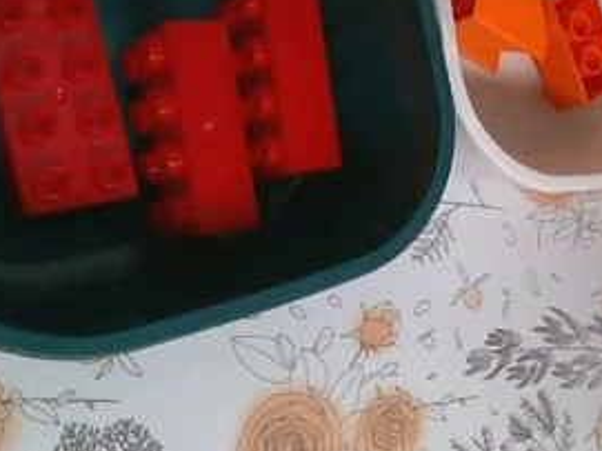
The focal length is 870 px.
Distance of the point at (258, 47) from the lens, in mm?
The depth is 283 millimetres.

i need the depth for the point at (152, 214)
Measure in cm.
About 28.1 centimetres.

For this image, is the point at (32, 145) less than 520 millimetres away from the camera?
Yes.

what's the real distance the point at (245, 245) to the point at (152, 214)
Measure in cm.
Approximately 3.1 centimetres.

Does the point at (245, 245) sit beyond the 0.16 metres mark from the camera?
Yes.

